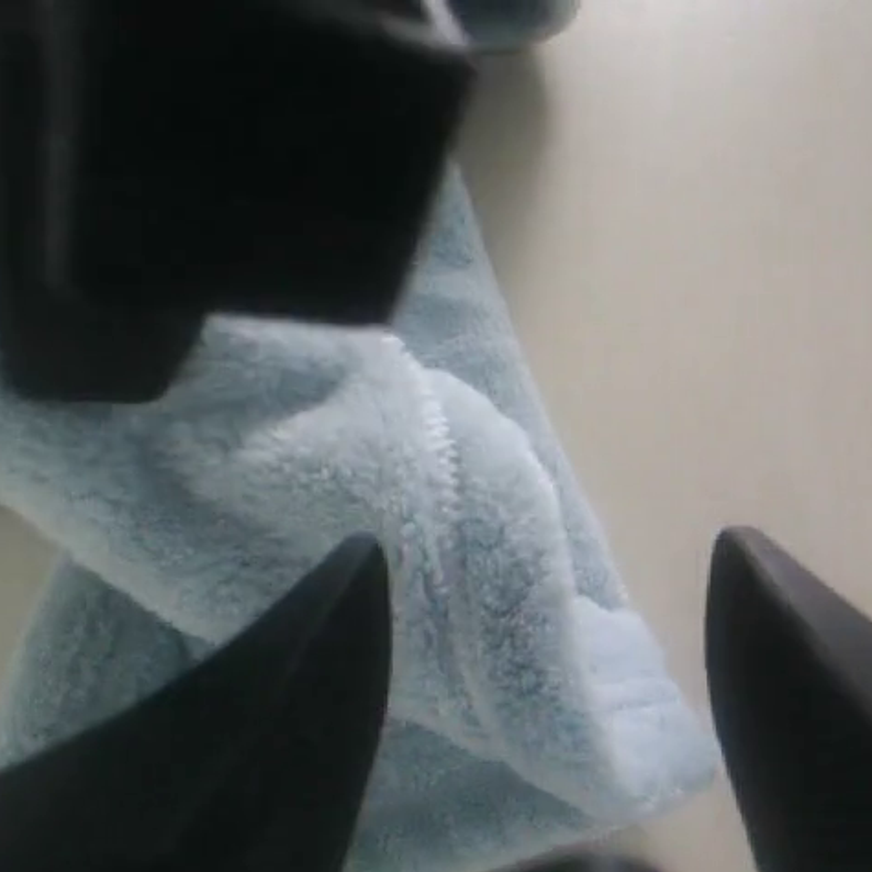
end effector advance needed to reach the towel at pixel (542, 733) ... 3.6 centimeters
